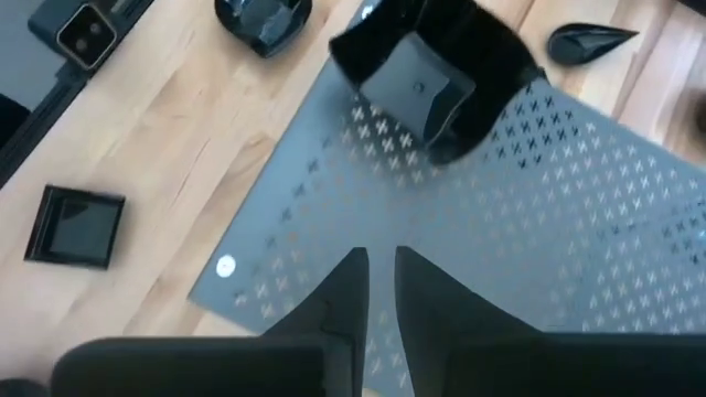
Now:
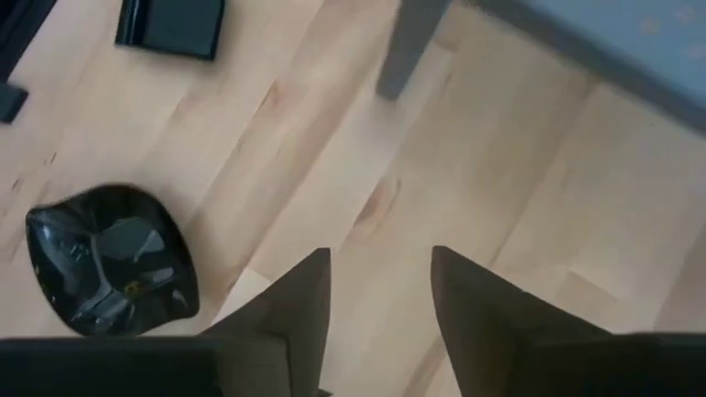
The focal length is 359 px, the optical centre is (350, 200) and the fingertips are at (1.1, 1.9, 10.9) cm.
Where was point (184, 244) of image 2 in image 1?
out of view
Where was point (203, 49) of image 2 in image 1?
[100, 252]
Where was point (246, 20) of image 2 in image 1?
[141, 219]
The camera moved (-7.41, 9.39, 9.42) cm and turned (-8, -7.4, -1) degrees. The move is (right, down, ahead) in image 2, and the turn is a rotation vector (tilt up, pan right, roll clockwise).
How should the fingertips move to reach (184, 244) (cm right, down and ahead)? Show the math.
Same point in image 1: out of view, so can't triangulate
Estimated depth: about 20.8 cm
Right of the camera = (x - centre x) * depth / focal length = (184 - 350) * 20.8 / 359 = -9.6 cm
Down from the camera = (y - centre y) * depth / focal length = (244 - 200) * 20.8 / 359 = 2.5 cm
From the fingertips = (right, down, depth) - fingertips = (-9.6, 2.5, 20.8) - (1.1, 1.9, 10.9) = (-10.7, 0.6, 9.9) cm
Between the fingers? no
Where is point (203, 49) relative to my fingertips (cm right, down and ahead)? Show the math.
Same point in image 1: (100, 252)
Lens distortion: small
Without the rotation = (100, 252) rotated by (8, 7.4, 1) degrees = (165, 196)
Disparity in y = 196 - 49 = 147 px
Pixels from centre = 196 - 200 = -4 px
Depth = (focal length * move down - pixels from centre * move ahead) / disparity = (359 * 9.39 - (-4) * 9.42) / 147 = (3371.01 - (-37.68)) / 147 = 3408.69 / 147 = 23.2 cm
Right of the camera: about -9.6 cm
Down from the camera: about -9.9 cm
From the fingertips = (right, down, depth) - fingertips = (-9.6, -9.9, 23.2) - (1.1, 1.9, 10.9) = (-10.7, -11.8, 12.3) cm
Between the fingers? no
